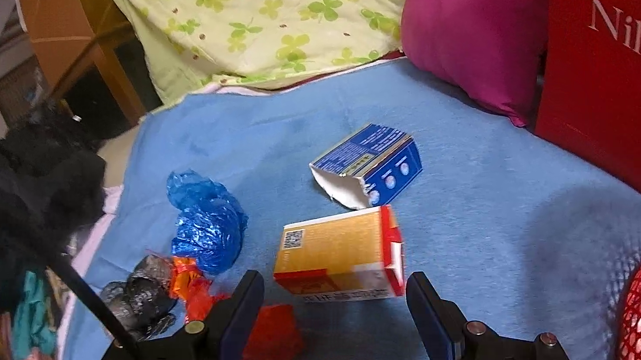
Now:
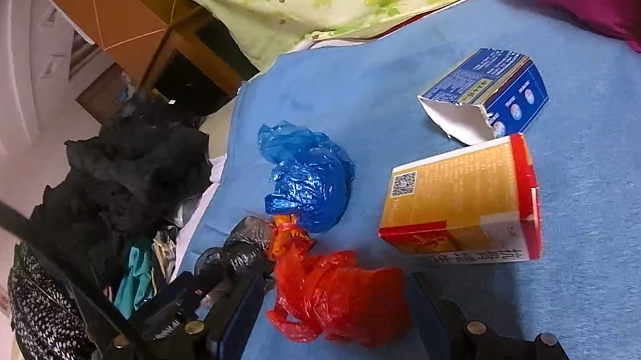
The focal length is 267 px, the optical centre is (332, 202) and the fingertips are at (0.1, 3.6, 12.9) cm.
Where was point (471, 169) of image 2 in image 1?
[347, 231]
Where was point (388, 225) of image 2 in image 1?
[281, 271]
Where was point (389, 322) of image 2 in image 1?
[286, 348]
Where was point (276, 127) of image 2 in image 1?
[182, 174]
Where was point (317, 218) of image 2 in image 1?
[215, 262]
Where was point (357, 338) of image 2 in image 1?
out of view
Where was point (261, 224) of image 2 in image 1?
[162, 263]
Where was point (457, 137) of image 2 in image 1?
[338, 199]
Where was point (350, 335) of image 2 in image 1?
out of view
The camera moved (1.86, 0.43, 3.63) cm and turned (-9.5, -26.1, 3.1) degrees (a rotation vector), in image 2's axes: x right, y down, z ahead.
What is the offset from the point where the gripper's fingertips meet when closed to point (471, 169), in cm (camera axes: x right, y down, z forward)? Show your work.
In image 1: (347, 231)
Lens distortion: too large to triangulate
Depth by eye ~ 11.5 cm
Right of the camera ~ 6.7 cm
Down from the camera ~ -1.6 cm
From the fingertips = (right, down, depth) - fingertips = (6.7, -1.6, 11.5) - (0.1, 3.6, 12.9) = (6.6, -5.2, -1.4) cm
If I closed now, would that point be between the fingertips? no
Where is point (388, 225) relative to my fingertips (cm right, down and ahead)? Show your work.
In image 1: (281, 271)
Lens distortion: too large to triangulate
Depth by eye ~ 13.6 cm
Right of the camera = (x - centre x) * depth / focal length = (388 - 332) * 13.6 / 267 = 2.9 cm
Down from the camera = (y - centre y) * depth / focal length = (225 - 202) * 13.6 / 267 = 1.2 cm
From the fingertips = (right, down, depth) - fingertips = (2.9, 1.2, 13.6) - (0.1, 3.6, 12.9) = (2.8, -2.4, 0.7) cm
If I closed now, would that point be between the fingertips? no
